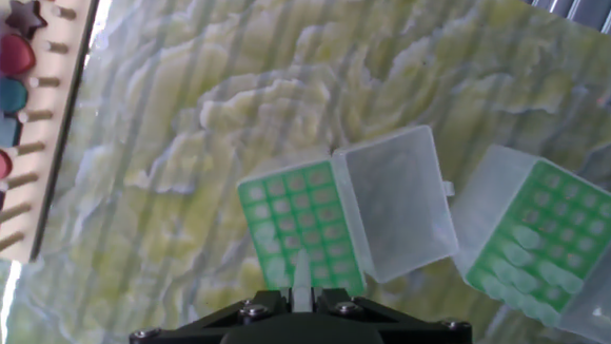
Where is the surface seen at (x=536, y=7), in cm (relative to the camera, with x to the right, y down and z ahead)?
(24.2, -17.1, 49.5)

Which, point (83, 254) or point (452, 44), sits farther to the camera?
point (83, 254)

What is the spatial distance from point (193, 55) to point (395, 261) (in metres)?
0.306

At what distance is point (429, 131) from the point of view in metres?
0.444

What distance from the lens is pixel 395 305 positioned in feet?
1.869

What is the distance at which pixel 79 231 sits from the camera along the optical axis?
1.869 ft

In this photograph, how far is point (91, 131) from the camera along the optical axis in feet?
1.785

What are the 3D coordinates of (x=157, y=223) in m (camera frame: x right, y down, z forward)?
(-0.174, 0.060, 0.563)

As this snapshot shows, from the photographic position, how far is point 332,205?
0.409 metres

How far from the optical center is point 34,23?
505mm

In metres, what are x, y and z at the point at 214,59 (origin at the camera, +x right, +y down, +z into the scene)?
(-0.100, -0.123, 0.521)

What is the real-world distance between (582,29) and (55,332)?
701 mm

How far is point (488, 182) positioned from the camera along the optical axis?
47.8 centimetres

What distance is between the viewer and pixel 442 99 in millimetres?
518

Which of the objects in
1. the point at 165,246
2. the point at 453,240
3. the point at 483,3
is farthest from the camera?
the point at 165,246

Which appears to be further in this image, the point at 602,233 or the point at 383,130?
the point at 383,130

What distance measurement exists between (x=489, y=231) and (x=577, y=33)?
24.5 cm

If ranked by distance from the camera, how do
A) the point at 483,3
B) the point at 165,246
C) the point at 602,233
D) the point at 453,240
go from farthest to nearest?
1. the point at 165,246
2. the point at 483,3
3. the point at 453,240
4. the point at 602,233

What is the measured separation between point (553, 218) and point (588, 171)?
16.7 cm

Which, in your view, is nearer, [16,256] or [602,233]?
[602,233]

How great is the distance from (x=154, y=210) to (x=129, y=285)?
10.1 centimetres

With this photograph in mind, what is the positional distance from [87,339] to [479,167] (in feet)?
1.683

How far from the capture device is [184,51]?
1.709 feet
